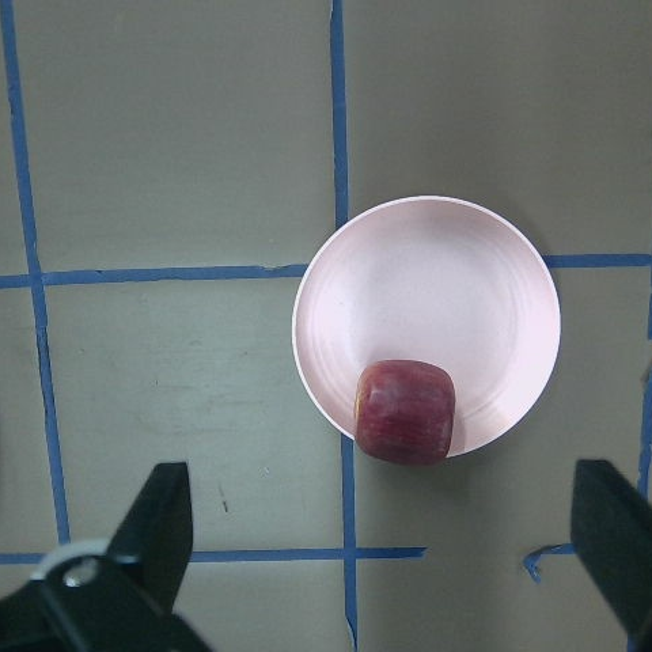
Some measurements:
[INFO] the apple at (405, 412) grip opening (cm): 6.7
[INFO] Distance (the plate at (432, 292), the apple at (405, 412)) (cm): 10.1
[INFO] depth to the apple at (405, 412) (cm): 42.9
